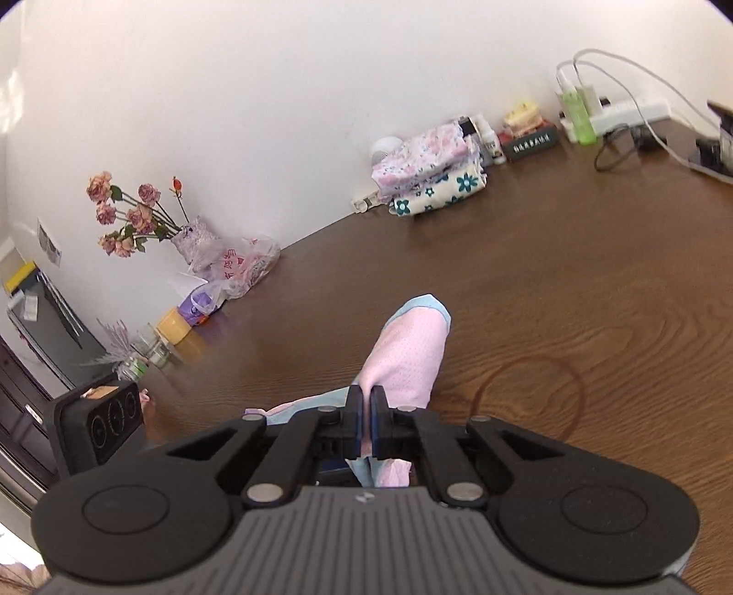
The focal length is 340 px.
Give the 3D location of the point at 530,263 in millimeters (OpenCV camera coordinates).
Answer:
(156, -45, 298)

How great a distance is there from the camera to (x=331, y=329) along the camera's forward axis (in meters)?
0.416

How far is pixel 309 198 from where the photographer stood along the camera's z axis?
0.832 m

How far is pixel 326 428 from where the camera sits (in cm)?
9.8

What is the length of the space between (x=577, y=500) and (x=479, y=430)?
0.123 ft

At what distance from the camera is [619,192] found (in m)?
0.290

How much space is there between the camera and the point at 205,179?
887mm

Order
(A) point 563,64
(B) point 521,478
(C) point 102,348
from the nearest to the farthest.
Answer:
1. (B) point 521,478
2. (A) point 563,64
3. (C) point 102,348

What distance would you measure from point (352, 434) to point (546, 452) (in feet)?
0.178

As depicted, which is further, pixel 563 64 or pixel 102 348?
pixel 102 348

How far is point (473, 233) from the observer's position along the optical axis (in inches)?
15.83

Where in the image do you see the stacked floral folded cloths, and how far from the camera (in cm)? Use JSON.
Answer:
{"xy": [429, 173], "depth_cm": 48.2}

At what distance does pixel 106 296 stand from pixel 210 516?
2345mm

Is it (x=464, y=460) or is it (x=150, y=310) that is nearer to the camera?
(x=464, y=460)

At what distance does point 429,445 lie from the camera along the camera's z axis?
7.8 cm

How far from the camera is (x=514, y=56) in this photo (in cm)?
46.8

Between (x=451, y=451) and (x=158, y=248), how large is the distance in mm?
1473

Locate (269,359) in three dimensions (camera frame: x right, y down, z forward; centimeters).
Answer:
(-13.3, 6.7, 45.3)
